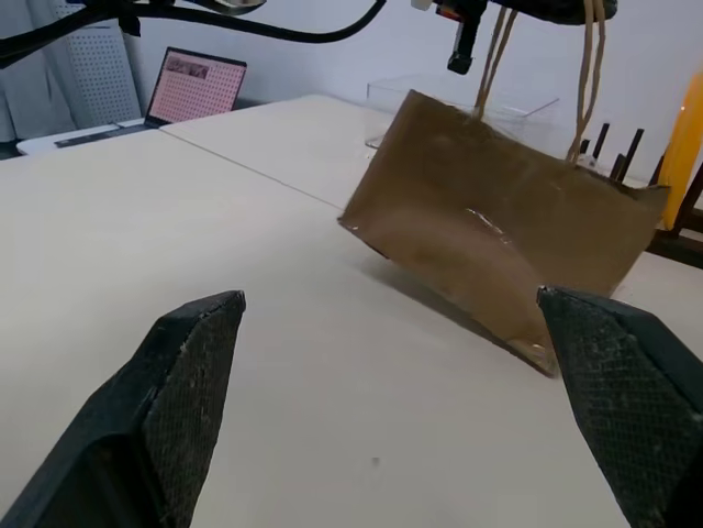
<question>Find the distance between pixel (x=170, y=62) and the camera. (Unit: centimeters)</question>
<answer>109.6 cm</answer>
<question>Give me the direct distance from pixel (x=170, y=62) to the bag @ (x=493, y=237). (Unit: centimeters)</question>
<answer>108.9 cm</answer>
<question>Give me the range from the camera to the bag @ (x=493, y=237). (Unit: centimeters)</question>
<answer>30.2 cm</answer>
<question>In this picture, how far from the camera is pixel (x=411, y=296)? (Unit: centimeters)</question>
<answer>34.7 cm</answer>
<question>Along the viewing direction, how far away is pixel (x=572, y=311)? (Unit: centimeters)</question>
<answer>8.8 cm</answer>
